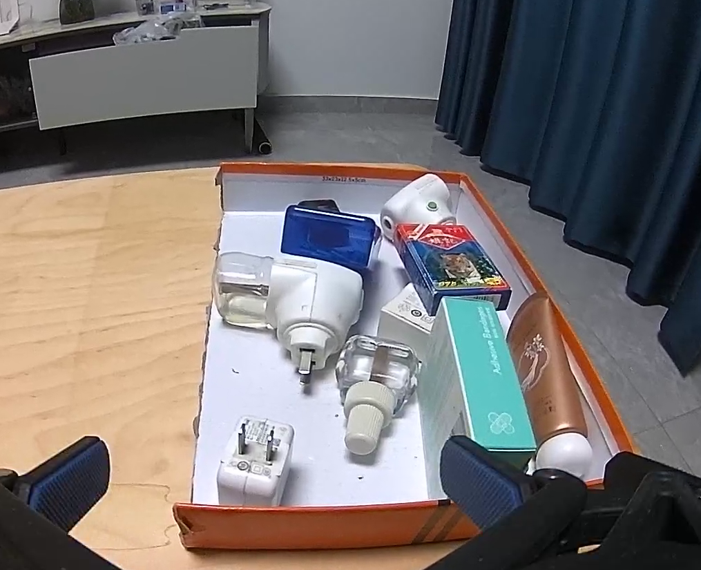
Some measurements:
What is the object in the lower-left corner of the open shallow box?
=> It is a white power adapter with metal prongs pointing upward.
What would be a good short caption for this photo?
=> Assorted household items in an open box
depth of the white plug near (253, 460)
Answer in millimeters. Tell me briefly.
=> About 216 millimeters.
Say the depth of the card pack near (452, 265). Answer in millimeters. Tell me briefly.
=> The depth is 357 millimeters.
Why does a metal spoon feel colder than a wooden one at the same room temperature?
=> Metal conducts heat away from your hand faster than wood does.
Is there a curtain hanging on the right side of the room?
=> Yes, a dark blue curtain hangs on the right side.
